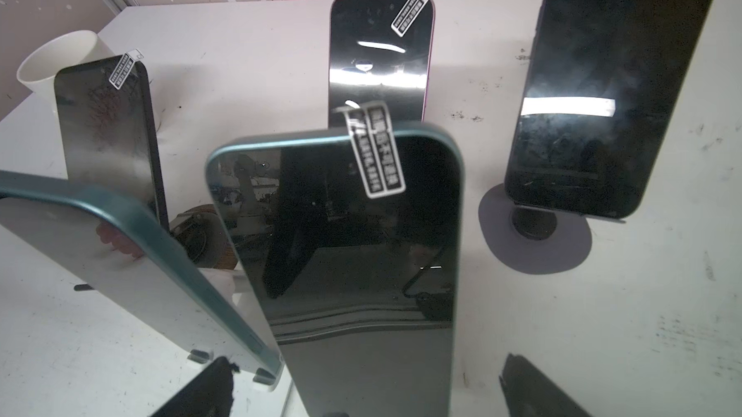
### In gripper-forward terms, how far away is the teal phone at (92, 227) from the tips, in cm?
Close to 0.8 centimeters.

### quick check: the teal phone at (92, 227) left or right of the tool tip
Hmm, left.

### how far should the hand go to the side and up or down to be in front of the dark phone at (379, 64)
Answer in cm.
0.8 centimeters to the right and 8.5 centimeters up in the gripper's own frame.

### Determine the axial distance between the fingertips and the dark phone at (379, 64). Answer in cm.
15.1 centimeters along the approach axis.

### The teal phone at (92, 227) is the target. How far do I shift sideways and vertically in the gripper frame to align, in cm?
Aligning the claw with the teal phone at (92, 227) in the tool frame takes 7.9 centimeters to the left and 4.8 centimeters up.

